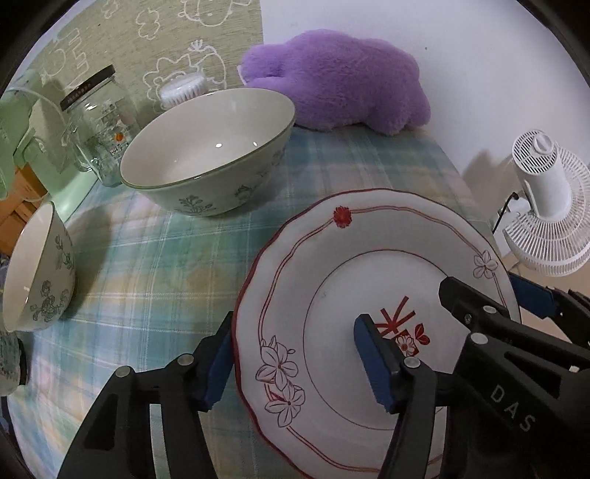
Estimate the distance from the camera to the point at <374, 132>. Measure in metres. Approx. 0.222 meters
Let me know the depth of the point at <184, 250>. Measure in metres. Approx. 0.155 meters
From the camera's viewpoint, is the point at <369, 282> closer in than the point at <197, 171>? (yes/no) Yes
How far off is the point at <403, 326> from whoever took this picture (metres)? Approx. 0.121 meters
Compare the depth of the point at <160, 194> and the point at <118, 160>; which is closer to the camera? The point at <160, 194>
